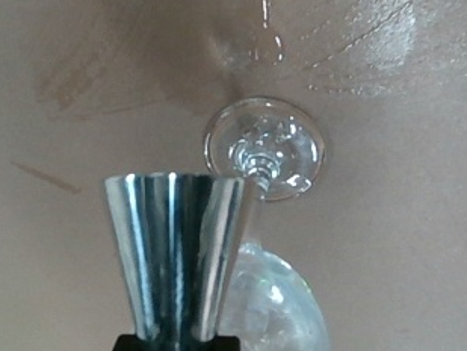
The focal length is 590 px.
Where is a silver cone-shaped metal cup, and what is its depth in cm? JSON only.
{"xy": [180, 224], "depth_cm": 13.6}
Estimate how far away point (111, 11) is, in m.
0.299
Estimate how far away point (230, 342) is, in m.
0.156
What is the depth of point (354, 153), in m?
0.325
